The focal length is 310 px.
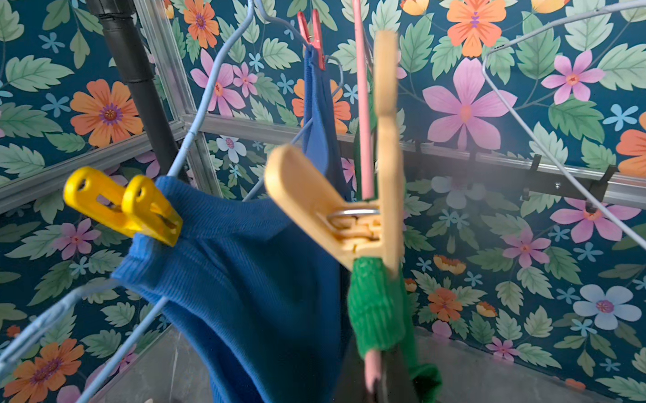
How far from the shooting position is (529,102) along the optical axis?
0.360m

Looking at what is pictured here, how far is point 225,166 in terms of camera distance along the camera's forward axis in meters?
0.746

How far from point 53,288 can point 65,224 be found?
0.350 feet

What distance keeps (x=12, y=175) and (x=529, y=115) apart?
76.0 centimetres

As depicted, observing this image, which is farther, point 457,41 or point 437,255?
point 437,255

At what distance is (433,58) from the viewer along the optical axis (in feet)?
1.294

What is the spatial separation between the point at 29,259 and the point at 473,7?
2.509ft

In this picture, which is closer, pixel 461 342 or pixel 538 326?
pixel 538 326

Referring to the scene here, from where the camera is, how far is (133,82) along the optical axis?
30.1 centimetres

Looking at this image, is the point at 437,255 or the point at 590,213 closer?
the point at 590,213

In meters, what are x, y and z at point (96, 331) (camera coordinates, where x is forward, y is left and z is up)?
(0.698, 0.440, -0.234)

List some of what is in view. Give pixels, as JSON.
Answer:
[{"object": "tan pin", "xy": [340, 214]}]

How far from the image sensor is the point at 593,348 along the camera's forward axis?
0.484m

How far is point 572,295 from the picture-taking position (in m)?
0.460

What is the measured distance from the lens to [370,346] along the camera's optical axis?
7.1 centimetres

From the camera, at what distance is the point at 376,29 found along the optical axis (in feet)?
1.361

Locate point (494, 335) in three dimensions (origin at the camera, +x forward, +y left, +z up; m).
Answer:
(0.580, -0.338, -0.243)

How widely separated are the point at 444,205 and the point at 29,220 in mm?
676
